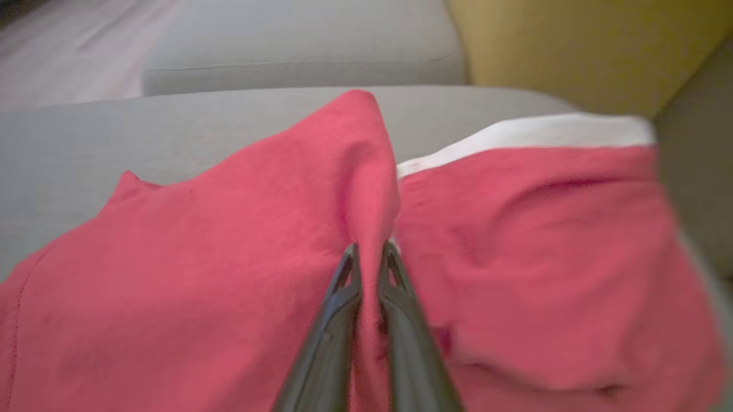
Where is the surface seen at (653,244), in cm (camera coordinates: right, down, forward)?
(17.0, 1.0, 16.0)

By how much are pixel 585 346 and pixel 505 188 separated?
0.094 metres

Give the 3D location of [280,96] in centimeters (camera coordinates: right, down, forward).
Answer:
(-10.0, -15.3, 32.5)

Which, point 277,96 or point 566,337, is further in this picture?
point 277,96

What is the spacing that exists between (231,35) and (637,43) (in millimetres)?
587

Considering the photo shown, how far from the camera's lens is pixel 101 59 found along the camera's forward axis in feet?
3.891

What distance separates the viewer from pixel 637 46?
34.4cm

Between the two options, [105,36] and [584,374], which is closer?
[584,374]

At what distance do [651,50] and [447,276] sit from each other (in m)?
0.464

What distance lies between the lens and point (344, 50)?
0.437 meters

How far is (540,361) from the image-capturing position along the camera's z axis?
12.6 centimetres

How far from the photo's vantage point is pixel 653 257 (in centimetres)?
15.7

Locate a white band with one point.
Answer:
[515,134]

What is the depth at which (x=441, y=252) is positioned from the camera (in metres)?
0.167

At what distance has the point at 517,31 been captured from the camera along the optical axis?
1.186ft

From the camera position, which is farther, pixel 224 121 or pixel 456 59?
pixel 456 59

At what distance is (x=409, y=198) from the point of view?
194 mm

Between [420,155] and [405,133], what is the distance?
3.7 cm
